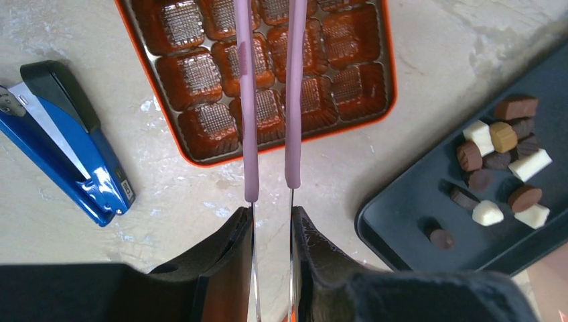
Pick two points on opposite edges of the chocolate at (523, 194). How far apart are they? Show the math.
Real span ≈ 2.6 cm
Edges: (519, 188), (531, 206)
Apparent span = √((531 - 519)² + (206 - 188)²) = 22 px
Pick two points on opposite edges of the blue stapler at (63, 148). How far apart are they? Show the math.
Real span ≈ 6.4 cm
Edges: (42, 170), (96, 115)
Apparent span = √((96 - 42)² + (170 - 115)²) = 77 px
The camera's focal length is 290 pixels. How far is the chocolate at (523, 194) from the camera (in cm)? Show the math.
Distance = focal length · real span / apparent span = 290 · 2.6 / 22 = 34.3 cm
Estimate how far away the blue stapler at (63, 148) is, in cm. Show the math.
Distance = focal length · real span / apparent span = 290 · 6.4 / 77 = 24.1 cm
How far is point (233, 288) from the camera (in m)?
0.08
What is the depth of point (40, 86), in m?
0.23
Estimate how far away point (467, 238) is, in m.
0.38
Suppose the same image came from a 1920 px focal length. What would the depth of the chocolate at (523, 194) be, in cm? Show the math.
Distance = focal length · real span / apparent span = 1920 · 2.6 / 22 = 226.9 cm
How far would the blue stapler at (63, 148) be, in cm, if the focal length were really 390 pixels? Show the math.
Distance = focal length · real span / apparent span = 390 · 6.4 / 77 = 32.4 cm
